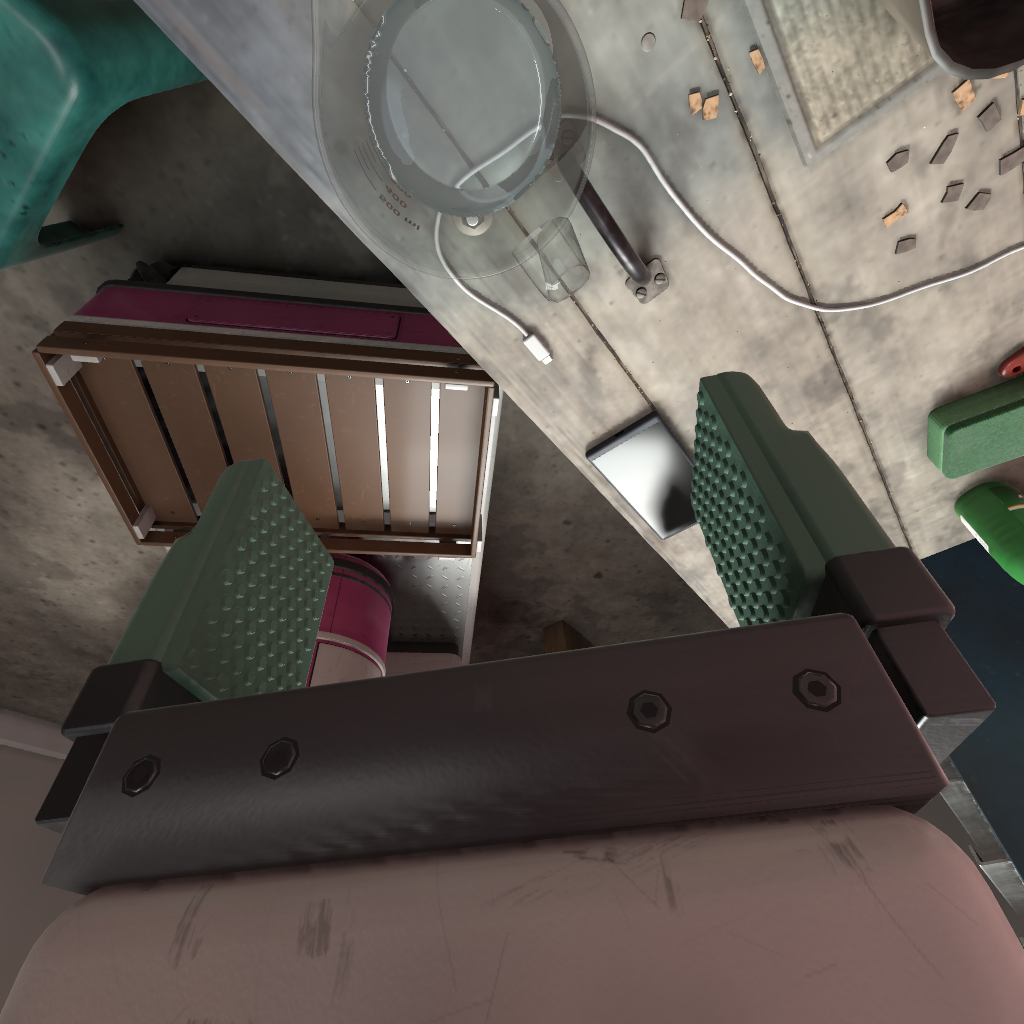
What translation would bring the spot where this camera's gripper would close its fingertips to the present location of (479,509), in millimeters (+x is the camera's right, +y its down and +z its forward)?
(-43, 4, 671)

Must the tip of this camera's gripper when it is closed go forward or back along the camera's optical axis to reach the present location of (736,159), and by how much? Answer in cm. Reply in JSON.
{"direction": "forward", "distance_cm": 20.0}

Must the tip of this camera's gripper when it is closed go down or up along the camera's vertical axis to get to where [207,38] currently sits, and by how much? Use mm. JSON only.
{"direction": "up", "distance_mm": 235}

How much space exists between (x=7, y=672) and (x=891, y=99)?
7.470 feet

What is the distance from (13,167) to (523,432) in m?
0.775

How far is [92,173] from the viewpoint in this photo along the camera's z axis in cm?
74.4

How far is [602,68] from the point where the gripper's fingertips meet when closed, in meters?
0.291

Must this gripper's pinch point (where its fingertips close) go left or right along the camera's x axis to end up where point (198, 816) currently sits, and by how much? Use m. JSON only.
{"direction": "left", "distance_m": 0.030}

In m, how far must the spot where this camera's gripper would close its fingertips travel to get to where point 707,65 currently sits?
0.310

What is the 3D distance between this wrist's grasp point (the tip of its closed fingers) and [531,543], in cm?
120.3

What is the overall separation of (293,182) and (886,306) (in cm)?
74.9

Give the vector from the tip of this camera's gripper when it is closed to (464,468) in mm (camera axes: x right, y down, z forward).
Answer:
(-65, -56, 672)

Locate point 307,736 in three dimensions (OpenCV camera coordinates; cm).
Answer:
(-2.5, 2.7, 6.6)

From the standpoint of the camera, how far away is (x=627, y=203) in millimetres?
345

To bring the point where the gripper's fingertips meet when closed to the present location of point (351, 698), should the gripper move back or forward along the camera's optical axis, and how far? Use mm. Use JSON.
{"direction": "back", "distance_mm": 63}

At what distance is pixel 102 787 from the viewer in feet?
0.217

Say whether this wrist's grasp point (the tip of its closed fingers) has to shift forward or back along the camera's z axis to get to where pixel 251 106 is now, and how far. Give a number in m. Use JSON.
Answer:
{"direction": "forward", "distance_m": 0.170}

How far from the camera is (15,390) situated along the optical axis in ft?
3.183

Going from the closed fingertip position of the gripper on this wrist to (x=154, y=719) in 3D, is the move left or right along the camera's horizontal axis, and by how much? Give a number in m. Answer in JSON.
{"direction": "left", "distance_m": 0.042}

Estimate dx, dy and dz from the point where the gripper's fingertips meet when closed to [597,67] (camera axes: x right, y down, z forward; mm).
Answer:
(51, -233, 166)
